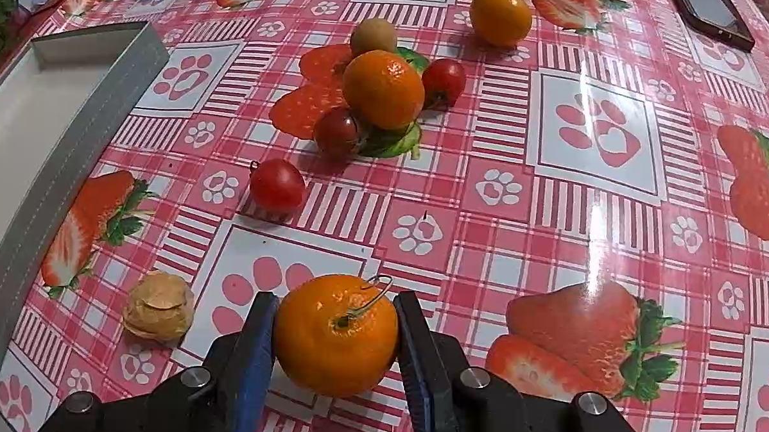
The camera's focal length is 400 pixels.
If a photographer sorted just the dark tomato at pixel (336, 132) and the orange mandarin at pixel (336, 334) into near and far layers, would the orange mandarin at pixel (336, 334) go in the foreground or the background?
the foreground
Compared with the orange mandarin at pixel (336, 334), does the large mandarin at pixel (384, 88) need the focus ring turned more toward minimum focus?
no
